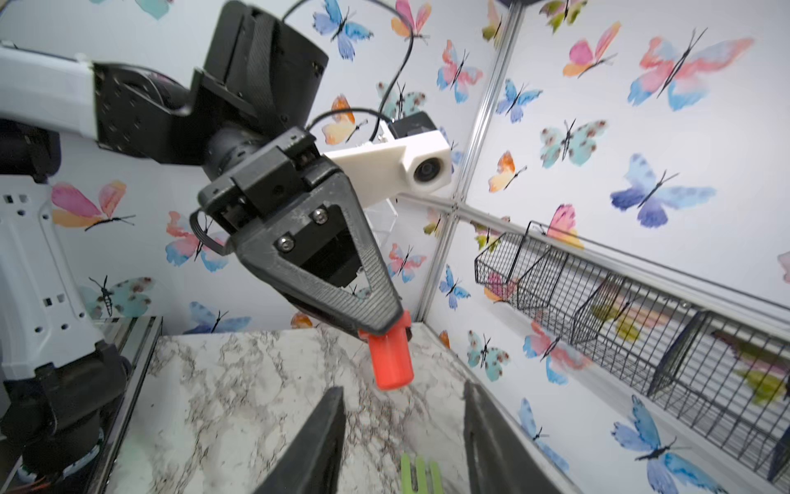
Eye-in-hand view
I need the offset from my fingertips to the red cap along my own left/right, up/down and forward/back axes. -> 0.0 in left / 0.3 in up / 0.7 in forward.
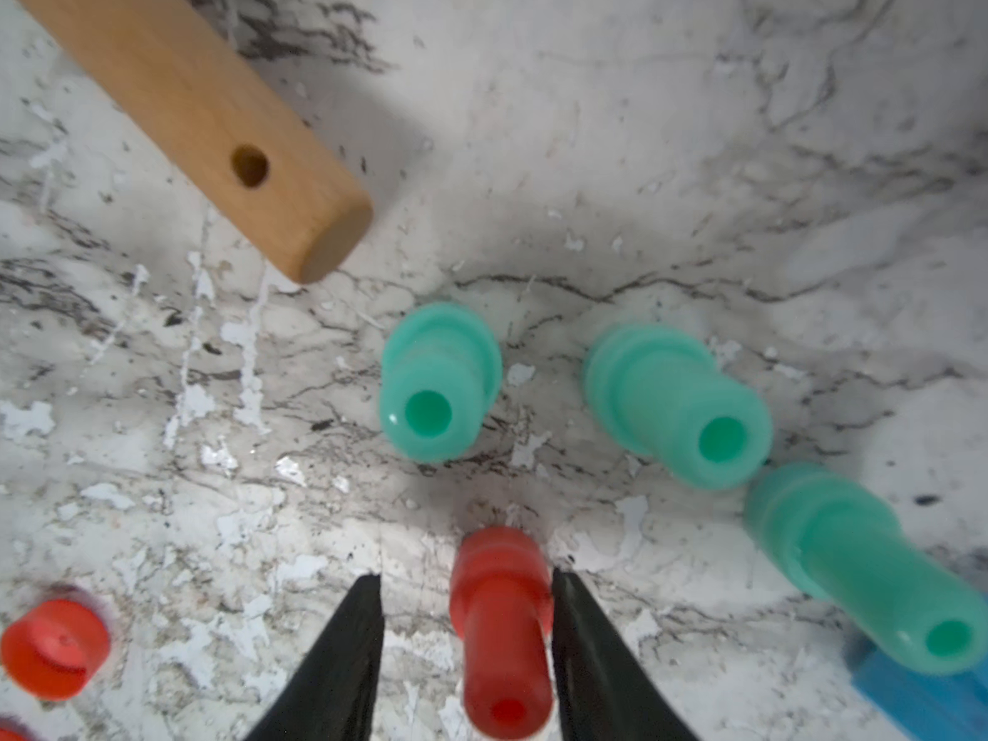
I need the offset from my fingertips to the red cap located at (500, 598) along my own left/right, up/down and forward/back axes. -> 0.4 in right / 0.1 in up / 0.0 in forward.
